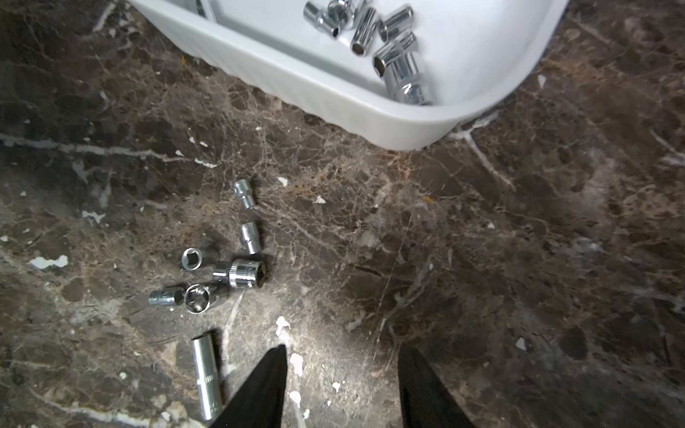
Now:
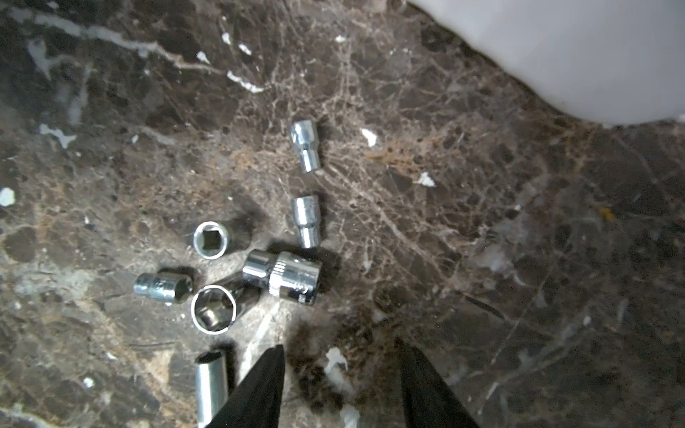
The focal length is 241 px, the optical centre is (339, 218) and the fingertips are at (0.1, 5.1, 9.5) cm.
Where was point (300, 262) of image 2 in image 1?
[247, 262]
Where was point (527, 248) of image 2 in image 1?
[387, 229]
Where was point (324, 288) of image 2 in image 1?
[269, 278]
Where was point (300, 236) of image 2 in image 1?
[247, 247]
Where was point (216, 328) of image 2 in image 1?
[200, 311]
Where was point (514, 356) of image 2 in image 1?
[392, 298]
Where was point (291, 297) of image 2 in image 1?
[243, 284]
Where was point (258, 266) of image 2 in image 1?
[222, 270]
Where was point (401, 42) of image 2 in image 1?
[293, 124]
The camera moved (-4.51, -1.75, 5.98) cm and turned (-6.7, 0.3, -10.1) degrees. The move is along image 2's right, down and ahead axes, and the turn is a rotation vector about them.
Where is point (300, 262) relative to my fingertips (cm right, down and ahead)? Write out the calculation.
Match in image 1: (247, 262)
Lens distortion: small
Without the rotation = (247, 262) rotated by (6.7, -0.3, 10.1) degrees = (243, 217)
Disparity in x = 243 − 300 = -57 px
Pixels from centre = 243 − 339 = -96 px
Depth = (focal length × move right − pixels from centre × move ahead) / disparity = (241 × (-4.51) − (-96) × 5.98) / (-57) = (-1086.91 − (-574.08)) / (-57) = -512.83 / (-57) = 9.0 cm
Right of the camera ≈ -1.5 cm
Down from the camera ≈ 1.5 cm
From the fingertips = (right, down, depth) − fingertips = (-1.5, 1.5, 9.0) − (0.1, 5.1, 9.5) = (-1.6, -3.6, -0.5) cm
Between the fingers? no
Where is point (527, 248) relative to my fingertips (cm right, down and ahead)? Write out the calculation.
Match in image 1: (387, 229)
Lens distortion: small
Without the rotation = (387, 229) rotated by (6.7, -0.3, 10.1) degrees = (385, 209)
Disparity in x = 385 − 527 = -142 px
Pixels from centre = 385 − 339 = 46 px
Depth = (focal length × move right − pixels from centre × move ahead) / disparity = (241 × (-4.51) − 46 × 5.98) / (-142) = (-1086.91 − 275.08) / (-142) = -1361.99 / (-142) = 9.6 cm
Right of the camera = (x − centre x) × depth / focal length = (527 − 339) × 9.6 / 241 = 7.5 cm
Down from the camera = (y − centre y) × depth / focal length = (248 − 218) × 9.6 / 241 = 1.2 cm
From the fingertips = (right, down, depth) − fingertips = (7.5, 1.2, 9.6) − (0.1, 5.1, 9.5) = (7.4, -3.9, 0.1) cm
Between the fingers? no
